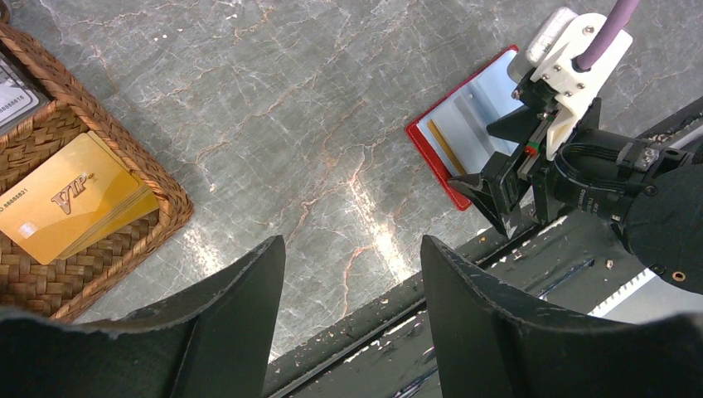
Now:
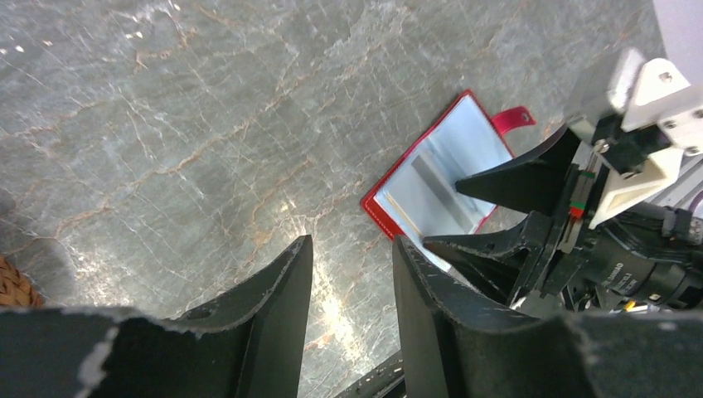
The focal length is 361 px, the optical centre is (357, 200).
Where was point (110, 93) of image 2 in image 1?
[220, 60]
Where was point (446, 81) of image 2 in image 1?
[480, 24]
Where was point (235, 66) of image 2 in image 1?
[303, 31]
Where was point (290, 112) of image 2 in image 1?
[347, 63]
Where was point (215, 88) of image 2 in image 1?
[290, 49]
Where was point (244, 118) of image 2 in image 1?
[312, 71]
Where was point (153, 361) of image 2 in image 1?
on the gripper
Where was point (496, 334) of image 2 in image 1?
on the gripper
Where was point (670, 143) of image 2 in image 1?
moved
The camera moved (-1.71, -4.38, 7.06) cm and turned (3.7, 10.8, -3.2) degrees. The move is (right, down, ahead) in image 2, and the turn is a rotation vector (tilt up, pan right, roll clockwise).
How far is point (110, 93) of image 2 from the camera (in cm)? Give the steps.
Same point in image 1: (220, 60)
Lens distortion: small
Corrected for the turn = (220, 60) rotated by (-3.7, -10.8, 3.2) degrees = (148, 65)
Disparity in x = 148 - 110 = 38 px
Pixels from centre = 148 - 357 = -209 px
Depth = (focal length · move right - pixels from centre · move ahead) / disparity = (361 · (-1.71) - (-209) · 7.06) / 38 = (-617.31 - (-1475.54)) / 38 = 858.23 / 38 = 22.6 cm
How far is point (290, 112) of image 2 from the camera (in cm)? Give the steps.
Same point in image 1: (347, 63)
Lens distortion: small
Corrected for the turn = (347, 63) rotated by (-3.7, -10.8, 3.2) degrees = (286, 84)
Disparity in y = 84 - 112 = -28 px
Pixels from centre = 84 - 200 = -116 px
Depth = (focal length · move down - pixels from centre · move ahead) / disparity = (361 · (-4.38) - (-116) · 7.06) / (-28) = (-1581.18 - (-818.96)) / (-28) = -762.22 / (-28) = 27.2 cm
